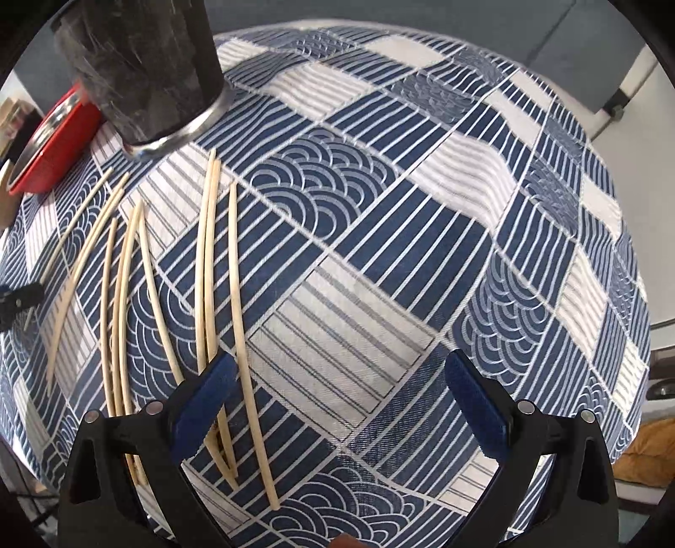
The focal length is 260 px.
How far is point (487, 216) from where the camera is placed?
151 mm

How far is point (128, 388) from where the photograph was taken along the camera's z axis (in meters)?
0.111

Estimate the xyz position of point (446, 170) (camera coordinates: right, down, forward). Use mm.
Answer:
(77, -77, 159)

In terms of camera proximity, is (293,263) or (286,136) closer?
(293,263)

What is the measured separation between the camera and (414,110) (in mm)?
175

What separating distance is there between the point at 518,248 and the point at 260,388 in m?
0.183

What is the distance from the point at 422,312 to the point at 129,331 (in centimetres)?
17.5

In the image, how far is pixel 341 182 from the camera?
15.1 cm

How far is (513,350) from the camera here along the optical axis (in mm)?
130

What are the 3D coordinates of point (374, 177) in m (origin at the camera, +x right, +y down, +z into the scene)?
(0.024, -0.065, 0.153)

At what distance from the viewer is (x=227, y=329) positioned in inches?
4.96

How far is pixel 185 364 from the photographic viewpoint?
0.392ft

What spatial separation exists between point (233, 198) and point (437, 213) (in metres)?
0.124

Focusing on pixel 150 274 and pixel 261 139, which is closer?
pixel 150 274

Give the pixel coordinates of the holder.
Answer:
[144, 72]

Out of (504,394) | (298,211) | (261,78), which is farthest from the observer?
(261,78)

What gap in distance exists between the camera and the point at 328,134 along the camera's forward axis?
0.161m
